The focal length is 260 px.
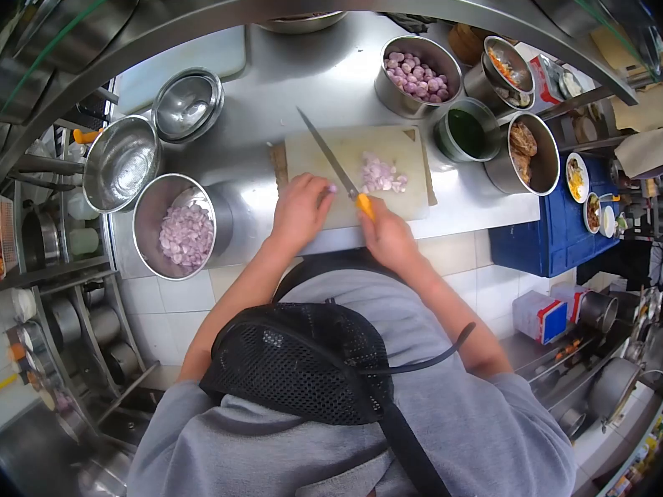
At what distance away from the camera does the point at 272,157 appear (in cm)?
50.6

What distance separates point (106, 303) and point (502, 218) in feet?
6.480

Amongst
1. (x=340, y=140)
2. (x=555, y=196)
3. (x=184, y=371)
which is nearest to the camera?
(x=184, y=371)

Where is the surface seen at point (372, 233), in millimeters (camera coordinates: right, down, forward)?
(73, -26, 451)

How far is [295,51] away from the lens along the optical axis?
48.4 centimetres

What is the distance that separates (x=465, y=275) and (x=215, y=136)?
1500mm

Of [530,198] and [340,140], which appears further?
[530,198]

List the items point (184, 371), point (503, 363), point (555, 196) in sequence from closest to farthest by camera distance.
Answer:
1. point (184, 371)
2. point (503, 363)
3. point (555, 196)

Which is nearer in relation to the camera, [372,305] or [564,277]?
[372,305]

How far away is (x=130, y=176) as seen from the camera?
1.457 feet

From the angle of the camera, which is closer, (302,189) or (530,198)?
(302,189)

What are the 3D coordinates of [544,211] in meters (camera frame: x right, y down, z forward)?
(1.000, -0.166, 0.899)

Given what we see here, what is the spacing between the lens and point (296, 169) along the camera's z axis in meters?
0.501

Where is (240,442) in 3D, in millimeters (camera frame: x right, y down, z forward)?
(-66, 142, 141)

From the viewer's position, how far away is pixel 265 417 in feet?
0.582

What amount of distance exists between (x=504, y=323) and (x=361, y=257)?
1517 mm

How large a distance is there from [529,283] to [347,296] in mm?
1828

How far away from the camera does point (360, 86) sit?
50.5 centimetres

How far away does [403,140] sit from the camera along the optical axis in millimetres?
507

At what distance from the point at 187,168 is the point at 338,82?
1.309ft

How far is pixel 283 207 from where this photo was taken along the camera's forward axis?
441 millimetres

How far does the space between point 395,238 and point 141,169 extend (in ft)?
1.862

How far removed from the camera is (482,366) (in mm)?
332
